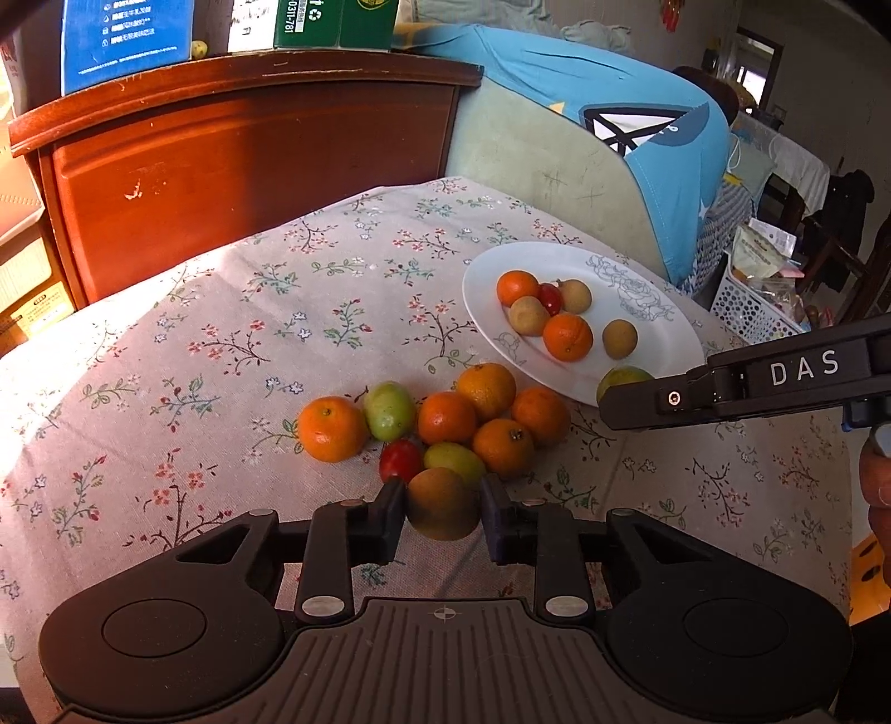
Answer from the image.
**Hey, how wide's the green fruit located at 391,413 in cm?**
approx. 2.5 centimetres

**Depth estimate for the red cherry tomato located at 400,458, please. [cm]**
approx. 18.6 centimetres

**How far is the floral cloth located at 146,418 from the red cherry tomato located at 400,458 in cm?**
approx. 14.8 centimetres

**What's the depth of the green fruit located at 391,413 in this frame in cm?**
approx. 19.9 centimetres

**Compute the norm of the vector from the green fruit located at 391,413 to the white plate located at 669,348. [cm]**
approx. 23.7 centimetres

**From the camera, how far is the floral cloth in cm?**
approx. 18.8 centimetres

